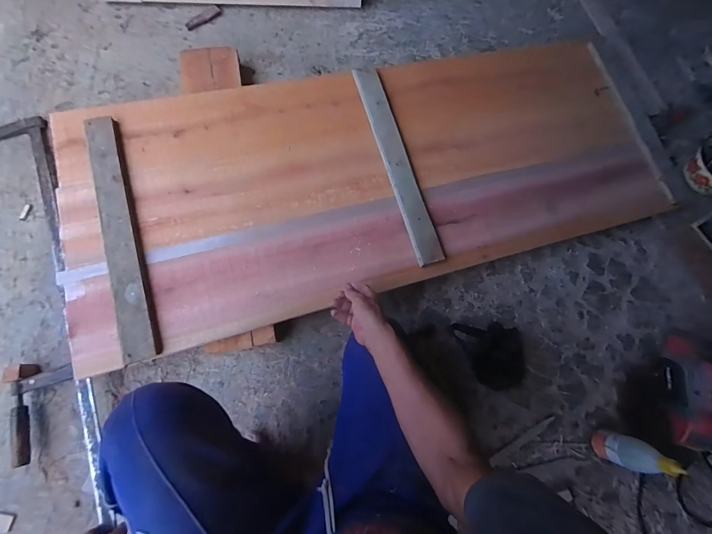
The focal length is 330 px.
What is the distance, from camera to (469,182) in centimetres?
87.1

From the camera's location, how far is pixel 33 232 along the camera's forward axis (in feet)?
2.63

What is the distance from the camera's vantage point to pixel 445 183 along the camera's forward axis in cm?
87.2

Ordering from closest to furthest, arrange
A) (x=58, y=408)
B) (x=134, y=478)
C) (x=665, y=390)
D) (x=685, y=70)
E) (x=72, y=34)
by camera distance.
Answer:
(x=134, y=478), (x=58, y=408), (x=665, y=390), (x=72, y=34), (x=685, y=70)

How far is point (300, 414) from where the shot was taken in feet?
2.49

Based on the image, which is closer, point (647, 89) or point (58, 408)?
point (58, 408)

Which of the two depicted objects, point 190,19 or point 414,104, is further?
point 190,19

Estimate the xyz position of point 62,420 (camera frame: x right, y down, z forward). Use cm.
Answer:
(-64.7, 33.8, 72.1)

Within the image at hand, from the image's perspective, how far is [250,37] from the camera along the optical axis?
1008mm

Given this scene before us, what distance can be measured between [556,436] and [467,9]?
132.9 centimetres

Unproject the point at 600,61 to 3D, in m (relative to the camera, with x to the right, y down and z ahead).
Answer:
(0.751, -0.631, 1.012)

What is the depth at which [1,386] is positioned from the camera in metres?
0.70

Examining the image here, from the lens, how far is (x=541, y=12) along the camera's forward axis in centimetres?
114.5

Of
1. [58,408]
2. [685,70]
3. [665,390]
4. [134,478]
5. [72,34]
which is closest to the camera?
[134,478]

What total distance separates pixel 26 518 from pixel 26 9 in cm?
134.7

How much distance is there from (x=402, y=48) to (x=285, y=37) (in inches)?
14.54

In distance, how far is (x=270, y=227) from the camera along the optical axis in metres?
0.77

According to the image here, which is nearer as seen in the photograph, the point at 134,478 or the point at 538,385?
the point at 134,478

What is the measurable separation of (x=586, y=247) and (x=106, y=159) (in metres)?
1.25

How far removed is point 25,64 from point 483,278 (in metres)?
1.40

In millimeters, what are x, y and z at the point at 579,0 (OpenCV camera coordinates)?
(769, -914, 1131)

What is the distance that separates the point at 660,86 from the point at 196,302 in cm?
152.4

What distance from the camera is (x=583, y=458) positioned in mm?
782
